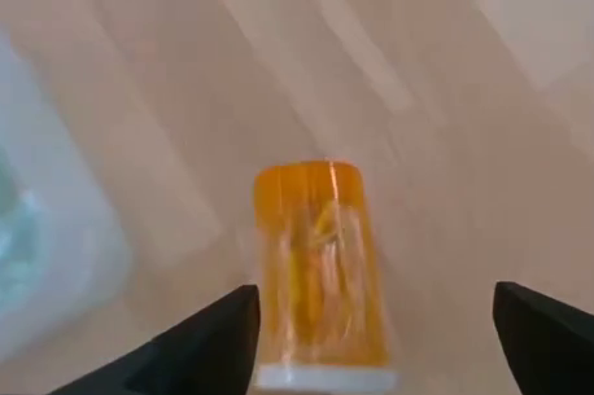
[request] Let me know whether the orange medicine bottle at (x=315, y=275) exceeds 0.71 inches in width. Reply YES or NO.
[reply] YES
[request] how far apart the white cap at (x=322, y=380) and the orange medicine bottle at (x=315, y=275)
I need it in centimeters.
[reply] 3.0
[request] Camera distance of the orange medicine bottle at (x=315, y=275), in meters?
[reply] 0.127
